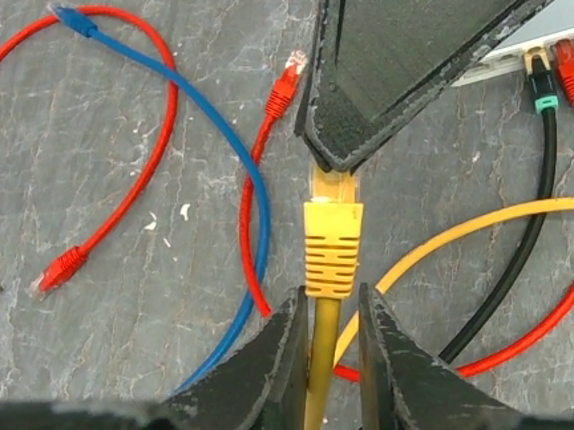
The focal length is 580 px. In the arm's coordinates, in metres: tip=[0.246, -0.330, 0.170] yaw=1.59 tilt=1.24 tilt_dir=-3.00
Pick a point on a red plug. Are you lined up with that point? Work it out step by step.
Red plug: pixel (569, 61)
Going straight down, the gripper lands at: (438, 364)
Error right in the picture ~ 0.080 m
Error up in the picture ~ 0.148 m
Picture right, in the arm's axes = (cos(yaw), sin(yaw)) = (cos(1.59), sin(1.59)) = (-0.019, 1.000)
Picture up, in the arm's axes = (-sin(yaw), cos(yaw)) = (-1.000, -0.019)
Move = error right * picture right + error up * picture up = 0.080 * (-0.019, 1.000) + 0.148 * (-1.000, -0.019) = (-0.150, 0.077) m
New position = tip + move = (0.246, -0.330) + (-0.150, 0.077) = (0.096, -0.253) m
Length of the move = sqrt((-0.150)**2 + 0.077**2) = 0.169 m
Lined up (within 0.02 m)? 0.169 >= 0.02, so no
